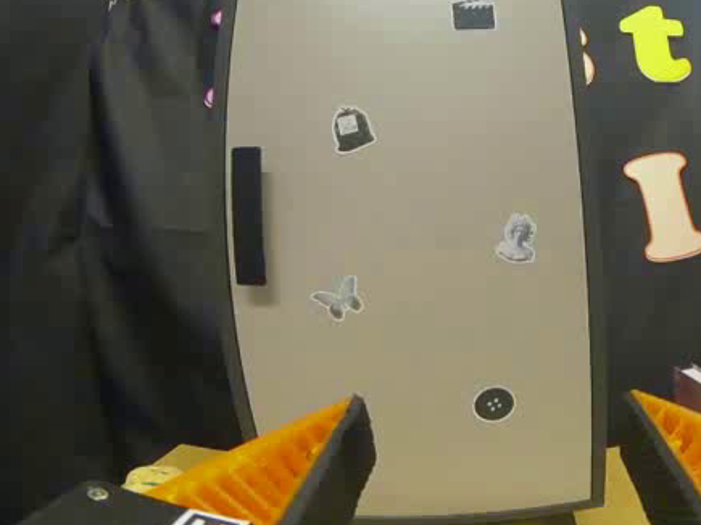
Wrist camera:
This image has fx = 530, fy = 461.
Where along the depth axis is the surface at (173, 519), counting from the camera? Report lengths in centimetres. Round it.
Approximately 9 cm.
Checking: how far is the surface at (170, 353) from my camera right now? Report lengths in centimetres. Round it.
It's roughly 115 cm from the lens.
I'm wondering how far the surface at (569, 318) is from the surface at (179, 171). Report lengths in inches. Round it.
roughly 39 in
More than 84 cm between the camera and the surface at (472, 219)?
No
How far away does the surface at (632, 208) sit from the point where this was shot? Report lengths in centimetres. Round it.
131 cm, roughly.
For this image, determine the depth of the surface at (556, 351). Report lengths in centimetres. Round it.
46 cm from the camera.
